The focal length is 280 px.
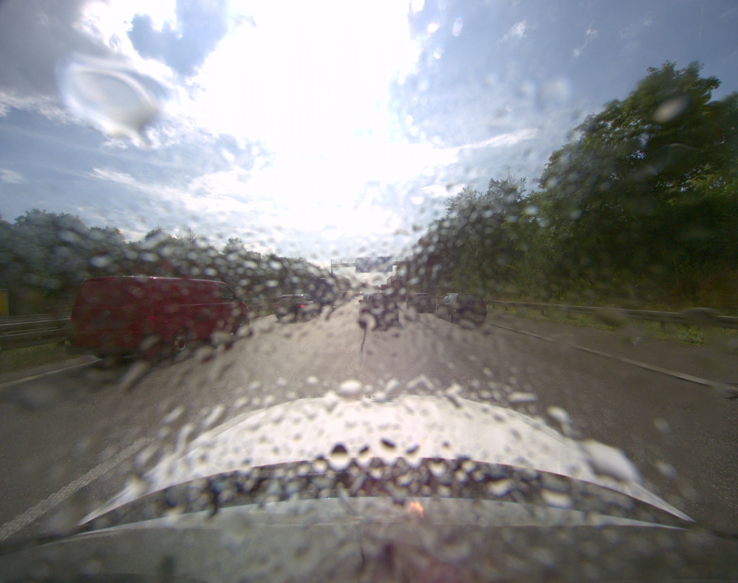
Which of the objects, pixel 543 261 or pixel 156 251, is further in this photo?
pixel 156 251

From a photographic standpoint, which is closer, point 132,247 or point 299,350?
point 299,350

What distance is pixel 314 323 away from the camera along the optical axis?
1357 centimetres

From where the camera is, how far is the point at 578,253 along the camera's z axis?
1945cm

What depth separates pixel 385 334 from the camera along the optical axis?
9943mm

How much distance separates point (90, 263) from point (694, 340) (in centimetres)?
7155

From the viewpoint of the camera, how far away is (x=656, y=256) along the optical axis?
47.7ft

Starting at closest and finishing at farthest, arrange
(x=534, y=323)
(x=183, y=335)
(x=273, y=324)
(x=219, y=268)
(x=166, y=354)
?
1. (x=166, y=354)
2. (x=183, y=335)
3. (x=534, y=323)
4. (x=273, y=324)
5. (x=219, y=268)

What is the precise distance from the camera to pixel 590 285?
16.3 m

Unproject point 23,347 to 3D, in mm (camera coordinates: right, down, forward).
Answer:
(-7675, 1247, 6048)

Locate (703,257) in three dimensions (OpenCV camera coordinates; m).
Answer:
(15.35, -1.50, 12.87)

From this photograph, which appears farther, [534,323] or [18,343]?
[534,323]

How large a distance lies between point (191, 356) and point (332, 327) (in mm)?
5721

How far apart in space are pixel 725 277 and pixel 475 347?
12542 millimetres

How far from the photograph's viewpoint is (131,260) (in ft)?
231

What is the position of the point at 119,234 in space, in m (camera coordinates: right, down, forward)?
(-60.94, -12.99, 65.98)

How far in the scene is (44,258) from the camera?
44.9 m

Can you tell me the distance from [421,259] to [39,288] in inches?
2439

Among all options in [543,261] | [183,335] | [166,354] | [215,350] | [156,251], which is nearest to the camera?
[166,354]

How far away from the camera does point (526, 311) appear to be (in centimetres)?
1686

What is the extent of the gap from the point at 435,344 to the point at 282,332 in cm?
596

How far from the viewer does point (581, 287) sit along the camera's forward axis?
658 inches

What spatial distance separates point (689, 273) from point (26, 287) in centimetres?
6672
